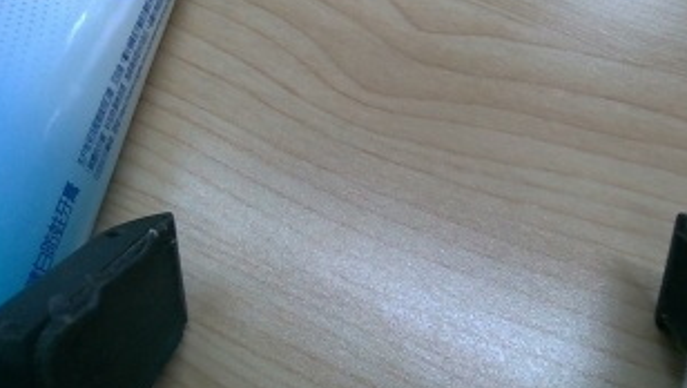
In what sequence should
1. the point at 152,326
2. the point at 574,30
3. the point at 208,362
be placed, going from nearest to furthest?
1. the point at 152,326
2. the point at 208,362
3. the point at 574,30

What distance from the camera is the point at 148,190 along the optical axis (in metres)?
0.12

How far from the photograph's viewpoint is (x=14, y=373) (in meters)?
0.05

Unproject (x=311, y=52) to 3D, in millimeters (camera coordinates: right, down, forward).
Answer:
(-8, -38, 131)

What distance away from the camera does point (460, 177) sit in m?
0.11

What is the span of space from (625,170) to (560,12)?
0.05m

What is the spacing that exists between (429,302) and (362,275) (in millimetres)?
15

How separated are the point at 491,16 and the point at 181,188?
94mm

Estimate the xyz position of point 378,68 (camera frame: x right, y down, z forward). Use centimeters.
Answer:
(0.9, -3.3, 12.7)

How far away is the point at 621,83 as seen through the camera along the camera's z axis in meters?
0.12

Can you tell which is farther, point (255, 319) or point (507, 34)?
point (507, 34)

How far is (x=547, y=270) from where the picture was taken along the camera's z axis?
10.0cm

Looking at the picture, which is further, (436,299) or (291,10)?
(291,10)

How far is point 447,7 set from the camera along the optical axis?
0.14 m

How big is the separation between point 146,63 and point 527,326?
0.343 ft

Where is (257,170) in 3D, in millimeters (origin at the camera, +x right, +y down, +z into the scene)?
(-20, -5, 115)

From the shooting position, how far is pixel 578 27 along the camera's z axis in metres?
0.13

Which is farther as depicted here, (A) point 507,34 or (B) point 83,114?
(A) point 507,34

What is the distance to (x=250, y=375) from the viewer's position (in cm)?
9.5

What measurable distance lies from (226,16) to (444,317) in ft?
0.33

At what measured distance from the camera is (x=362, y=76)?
0.13 m

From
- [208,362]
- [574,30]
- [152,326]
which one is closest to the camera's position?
[152,326]
